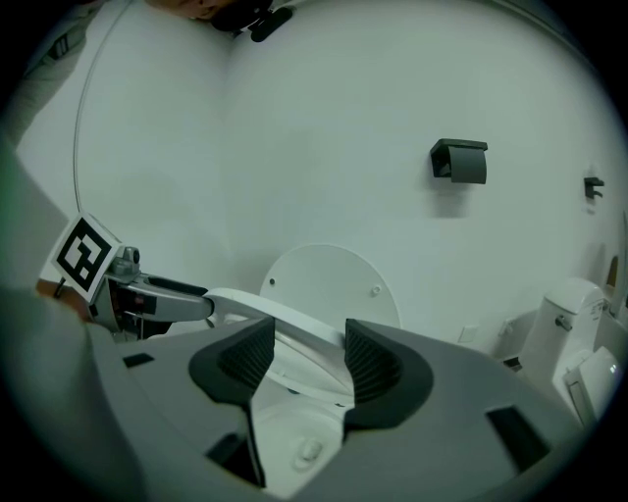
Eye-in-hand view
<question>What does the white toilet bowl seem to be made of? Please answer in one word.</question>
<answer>Ceramic</answer>
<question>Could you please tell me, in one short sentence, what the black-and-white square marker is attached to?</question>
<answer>The marker is on the gripper device at the left.</answer>
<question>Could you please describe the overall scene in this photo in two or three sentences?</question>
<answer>The photo shows a bathroom with pale walls, seen through a wide-angle lens with dark corners. A gripper with black ridged jaws is in the foreground in front of a white toilet, and a second gripper with a black-and-white square marker is on the left. A dark fixture is mounted on the wall, and more white bathroom fixtures are visible on the right.</answer>
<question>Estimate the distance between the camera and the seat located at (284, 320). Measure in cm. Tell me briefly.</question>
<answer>The seat located at (284, 320) sits about 10.1 cm away.</answer>
